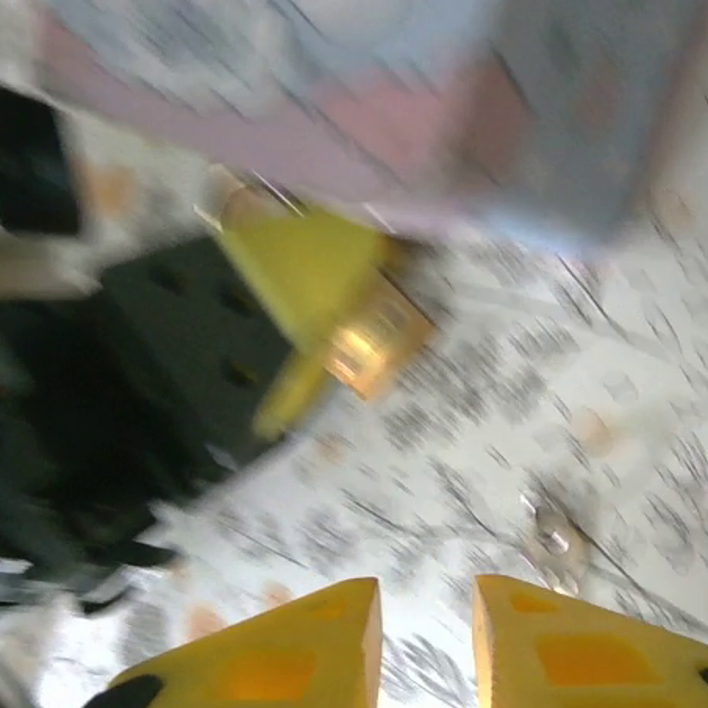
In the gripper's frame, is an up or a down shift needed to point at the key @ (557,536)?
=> down
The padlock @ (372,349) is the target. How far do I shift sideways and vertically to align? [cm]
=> left 1.3 cm, up 0.8 cm
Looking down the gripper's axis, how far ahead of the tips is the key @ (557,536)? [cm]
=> 5.6 cm
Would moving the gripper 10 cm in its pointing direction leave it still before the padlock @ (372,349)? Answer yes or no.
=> no
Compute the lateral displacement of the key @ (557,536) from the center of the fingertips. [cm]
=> right 3.5 cm
